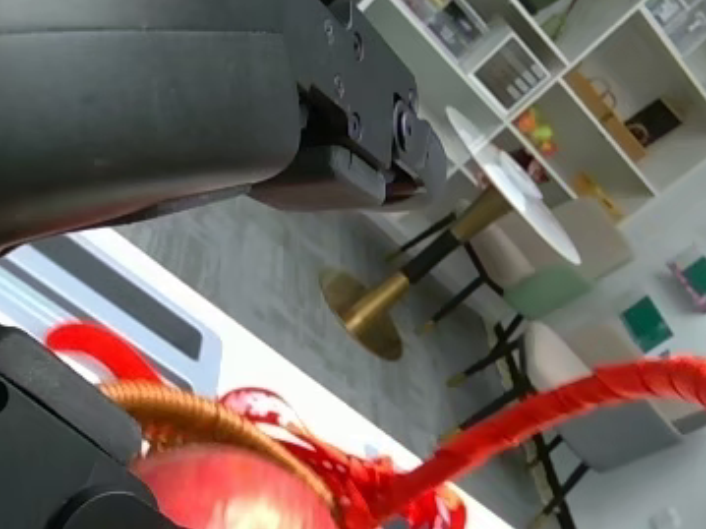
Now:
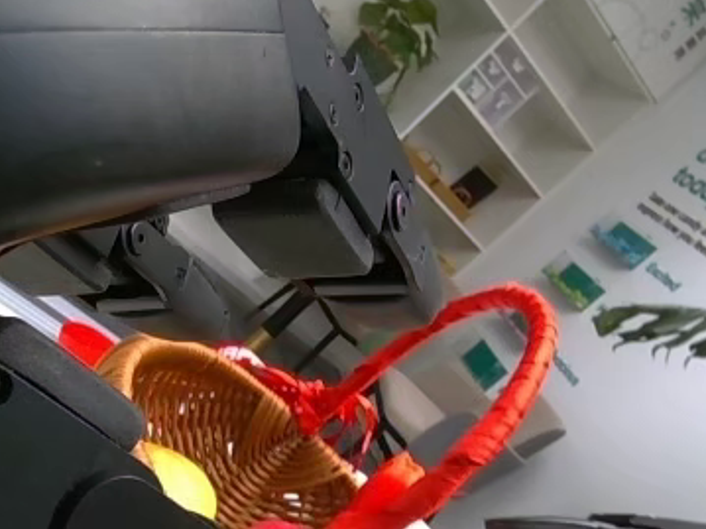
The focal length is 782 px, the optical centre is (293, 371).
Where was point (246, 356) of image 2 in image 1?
[275, 411]
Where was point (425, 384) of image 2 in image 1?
[576, 342]
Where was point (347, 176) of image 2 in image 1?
moved
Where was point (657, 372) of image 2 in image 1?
out of view
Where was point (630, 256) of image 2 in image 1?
out of view
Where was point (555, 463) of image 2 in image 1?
out of view
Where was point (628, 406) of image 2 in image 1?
out of view
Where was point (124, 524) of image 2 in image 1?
on the gripper
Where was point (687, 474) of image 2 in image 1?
out of view
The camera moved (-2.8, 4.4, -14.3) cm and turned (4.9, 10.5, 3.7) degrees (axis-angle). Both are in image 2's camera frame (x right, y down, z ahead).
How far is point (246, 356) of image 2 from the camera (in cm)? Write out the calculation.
In image 1: (275, 411)
Lens distortion: small
Without the rotation = (275, 411) rotated by (-4.9, -10.5, -3.7) degrees = (134, 486)
Disparity in y = 486 − 356 = 130 px
Pixels from centre = 486 − 371 = 115 px
Depth = (focal length × move down − pixels from centre × move ahead) ÷ disparity = (782 × 4.4 − 115 × (-14.3)) ÷ 130 = (3440.8 − (-1644.5)) ÷ 130 = 5085.3 ÷ 130 = 39.1 cm
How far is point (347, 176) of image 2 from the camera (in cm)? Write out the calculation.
In image 1: it moved, so can't triangulate
Depth by eye ≈ 12.9 cm
